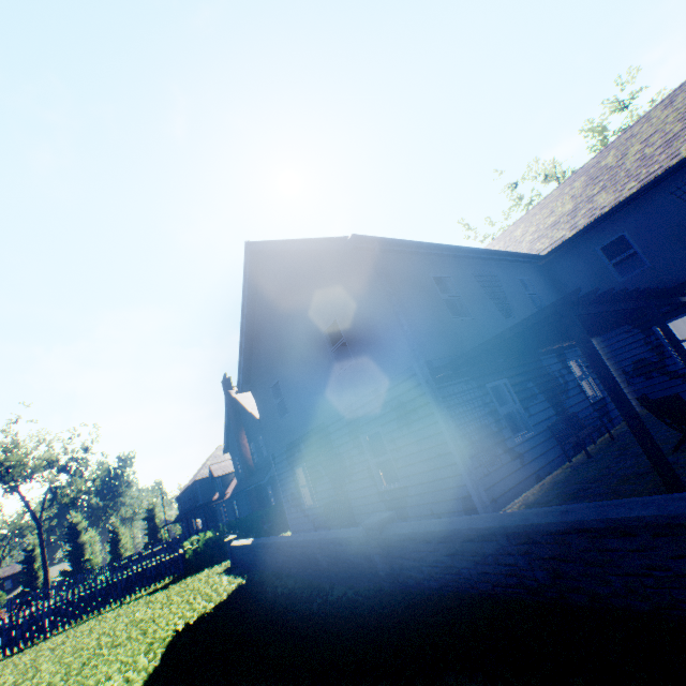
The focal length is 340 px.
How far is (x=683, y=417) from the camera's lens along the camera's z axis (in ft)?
19.1

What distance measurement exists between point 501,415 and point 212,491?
46.7 metres

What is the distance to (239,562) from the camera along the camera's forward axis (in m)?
12.2

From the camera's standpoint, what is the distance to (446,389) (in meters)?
8.10

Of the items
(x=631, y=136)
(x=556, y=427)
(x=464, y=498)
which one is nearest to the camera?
(x=464, y=498)

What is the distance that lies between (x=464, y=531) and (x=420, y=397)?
3.93 meters

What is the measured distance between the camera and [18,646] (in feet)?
42.1

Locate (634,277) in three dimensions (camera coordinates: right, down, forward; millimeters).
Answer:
(10566, -2393, 12453)

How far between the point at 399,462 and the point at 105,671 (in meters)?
7.29

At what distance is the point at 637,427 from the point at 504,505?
3.33 metres

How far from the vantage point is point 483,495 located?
22.9 feet

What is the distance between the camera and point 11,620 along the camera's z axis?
13.0m

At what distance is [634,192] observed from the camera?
12039mm

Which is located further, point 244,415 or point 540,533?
point 244,415

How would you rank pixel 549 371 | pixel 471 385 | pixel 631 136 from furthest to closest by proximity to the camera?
pixel 631 136, pixel 549 371, pixel 471 385

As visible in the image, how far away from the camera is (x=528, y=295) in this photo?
1294cm

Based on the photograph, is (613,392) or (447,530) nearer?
(447,530)

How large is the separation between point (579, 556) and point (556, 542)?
0.65 ft

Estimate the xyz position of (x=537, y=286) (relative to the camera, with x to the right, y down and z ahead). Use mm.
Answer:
(7723, -2234, 13617)

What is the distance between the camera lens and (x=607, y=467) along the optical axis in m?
7.30

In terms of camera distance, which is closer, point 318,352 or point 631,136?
point 318,352

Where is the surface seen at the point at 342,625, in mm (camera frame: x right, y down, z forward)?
(-7, 3879, 4711)

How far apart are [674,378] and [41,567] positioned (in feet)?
258
